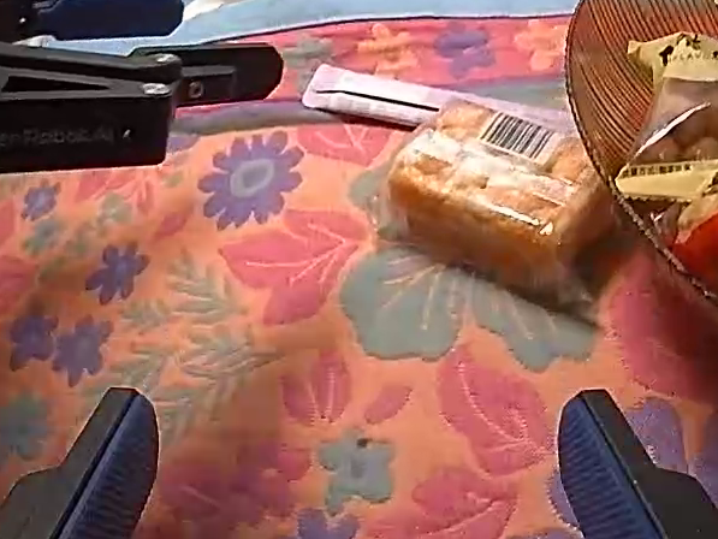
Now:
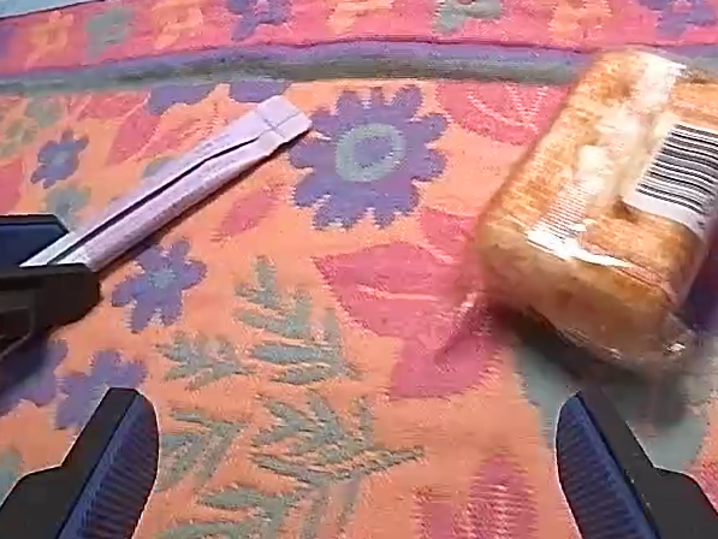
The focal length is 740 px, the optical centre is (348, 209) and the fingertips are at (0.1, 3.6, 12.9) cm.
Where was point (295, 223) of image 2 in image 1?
[205, 226]
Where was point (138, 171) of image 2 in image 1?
[98, 204]
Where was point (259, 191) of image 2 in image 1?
[180, 209]
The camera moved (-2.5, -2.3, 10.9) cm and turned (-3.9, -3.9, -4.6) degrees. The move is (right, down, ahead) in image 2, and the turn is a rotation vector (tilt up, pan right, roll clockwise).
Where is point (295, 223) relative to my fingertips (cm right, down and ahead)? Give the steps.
Same point in image 1: (205, 226)
Lens distortion: small
With the camera's turn undone = (205, 226) rotated by (3.9, 3.9, 4.6) degrees = (258, 166)
Disparity in y = 166 − 223 = -57 px
Pixels from centre = 166 − 209 = -43 px
Depth = (focal length × move down − pixels from centre × move ahead) / disparity = (740 × (-2.3) − (-43) × 10.9) / (-57) = (-1702 − (-468.7)) / (-57) = -1233.3 / (-57) = 21.6 cm
Right of the camera = (x − centre x) × depth / focal length = (295 − 348) × 21.6 / 740 = -1.5 cm
Down from the camera = (y − centre y) × depth / focal length = (223 − 209) × 21.6 / 740 = 0.4 cm
Offset = (right, down, depth) − fingertips = (-1.5, 0.4, 21.6) − (0.1, 3.6, 12.9) = (-1.6, -3.2, 8.7) cm
Between the fingers? no
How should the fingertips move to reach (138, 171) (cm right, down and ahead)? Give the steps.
Same point in image 1: (98, 204)
Lens distortion: small
With the camera's turn undone = (98, 204) rotated by (3.9, 3.9, 4.6) degrees = (155, 136)
Disparity in y = 136 − 171 = -35 px
Pixels from centre = 136 − 209 = -73 px
Depth = (focal length × move down − pixels from centre × move ahead) / disparity = (740 × (-2.3) − (-73) × 10.9) / (-35) = (-1702 − (-795.7)) / (-35) = -906.3 / (-35) = 25.9 cm
Right of the camera ≈ -7.5 cm
Down from the camera ≈ -1.4 cm
Offset = (right, down, depth) − fingertips = (-7.5, -1.4, 25.9) − (0.1, 3.6, 12.9) = (-7.6, -5.0, 13.0) cm
Between the fingers? no
